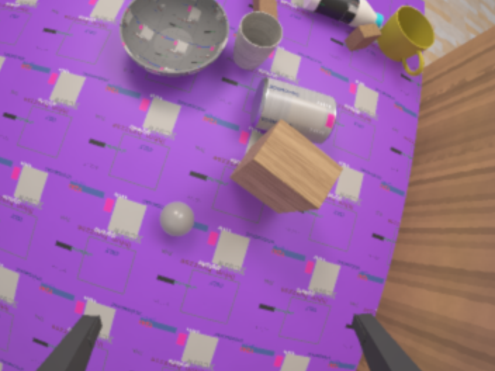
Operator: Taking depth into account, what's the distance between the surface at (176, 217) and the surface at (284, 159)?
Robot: 159 mm.
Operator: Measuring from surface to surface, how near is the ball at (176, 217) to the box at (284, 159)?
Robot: 73 mm.
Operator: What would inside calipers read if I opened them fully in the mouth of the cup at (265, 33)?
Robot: 58 mm.
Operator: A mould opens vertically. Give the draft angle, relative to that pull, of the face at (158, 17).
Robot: 54°.
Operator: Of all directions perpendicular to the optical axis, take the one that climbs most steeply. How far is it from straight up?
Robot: 75°.
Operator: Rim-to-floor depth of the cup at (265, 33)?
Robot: 78 mm.
